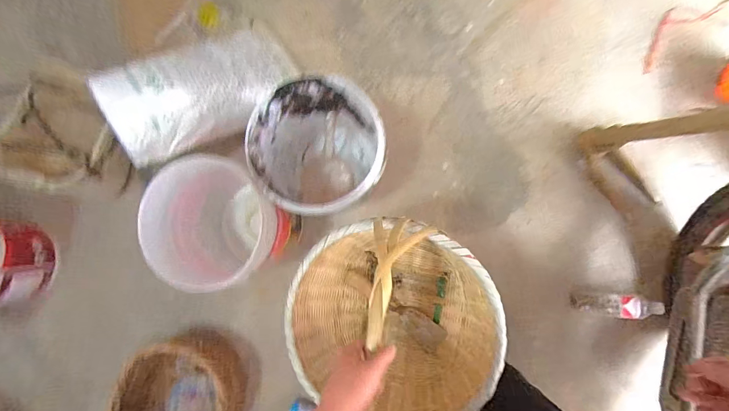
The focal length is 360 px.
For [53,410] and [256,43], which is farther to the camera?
[53,410]

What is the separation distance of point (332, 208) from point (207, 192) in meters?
0.442

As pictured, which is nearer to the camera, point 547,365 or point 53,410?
point 547,365

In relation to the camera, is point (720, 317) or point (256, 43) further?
point (256, 43)

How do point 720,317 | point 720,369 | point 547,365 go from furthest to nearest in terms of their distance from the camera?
point 547,365
point 720,317
point 720,369

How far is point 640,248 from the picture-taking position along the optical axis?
98.2cm

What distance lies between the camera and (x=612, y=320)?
955 mm

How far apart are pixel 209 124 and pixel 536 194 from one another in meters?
0.916

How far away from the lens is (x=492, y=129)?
3.470 feet

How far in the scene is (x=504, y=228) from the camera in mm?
1052

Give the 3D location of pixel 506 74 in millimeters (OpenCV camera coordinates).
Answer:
(417, -383, 1053)

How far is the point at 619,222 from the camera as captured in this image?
3.261 feet

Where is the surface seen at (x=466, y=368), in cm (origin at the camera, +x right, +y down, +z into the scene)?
(18.8, 30.0, 66.1)

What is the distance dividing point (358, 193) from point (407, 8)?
66.7 centimetres

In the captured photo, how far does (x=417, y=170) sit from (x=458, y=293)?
442 mm

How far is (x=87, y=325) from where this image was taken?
118.9cm

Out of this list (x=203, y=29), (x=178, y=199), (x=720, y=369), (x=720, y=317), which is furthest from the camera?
(x=203, y=29)

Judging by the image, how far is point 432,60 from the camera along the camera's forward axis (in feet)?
3.542

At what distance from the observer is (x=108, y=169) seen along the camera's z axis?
104.8 centimetres

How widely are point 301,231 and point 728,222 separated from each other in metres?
1.060

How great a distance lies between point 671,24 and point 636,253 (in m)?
0.637

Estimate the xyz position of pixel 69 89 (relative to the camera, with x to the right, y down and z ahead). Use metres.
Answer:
(-0.942, -0.370, 1.145)

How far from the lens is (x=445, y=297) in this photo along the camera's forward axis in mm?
745
